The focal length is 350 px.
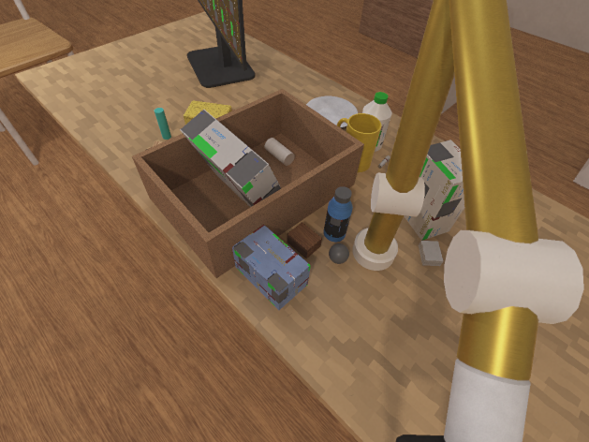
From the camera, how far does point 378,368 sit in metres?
0.57

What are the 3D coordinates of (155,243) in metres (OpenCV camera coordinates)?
(-0.589, 0.097, 1.490)

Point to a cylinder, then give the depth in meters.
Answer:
(162,123), 0.849 meters

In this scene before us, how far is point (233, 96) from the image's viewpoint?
3.332 ft

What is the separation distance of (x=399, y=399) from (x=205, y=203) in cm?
52.1

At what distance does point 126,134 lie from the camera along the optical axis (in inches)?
35.24

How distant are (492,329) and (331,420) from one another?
1024 millimetres

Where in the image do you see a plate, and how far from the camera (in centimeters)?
[332, 108], 99.5 centimeters

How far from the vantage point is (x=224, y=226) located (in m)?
0.58

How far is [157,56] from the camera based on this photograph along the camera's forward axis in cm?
113.7

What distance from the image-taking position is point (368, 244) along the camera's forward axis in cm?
65.6

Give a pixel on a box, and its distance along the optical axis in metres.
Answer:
(231,159), 0.610 metres

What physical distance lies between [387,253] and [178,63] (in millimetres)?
906

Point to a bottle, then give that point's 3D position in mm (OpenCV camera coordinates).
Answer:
(338, 214), at (81, -11, 649)

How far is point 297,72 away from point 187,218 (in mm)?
726

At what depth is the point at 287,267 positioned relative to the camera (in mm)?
593

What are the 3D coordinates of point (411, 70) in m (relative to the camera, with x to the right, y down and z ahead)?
(0.817, -1.050, 2.457)

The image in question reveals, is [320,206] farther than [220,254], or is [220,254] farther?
[320,206]

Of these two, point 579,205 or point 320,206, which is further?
point 579,205

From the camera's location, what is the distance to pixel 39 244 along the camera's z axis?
4.800 feet

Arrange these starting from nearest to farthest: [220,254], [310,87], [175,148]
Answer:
1. [220,254]
2. [175,148]
3. [310,87]
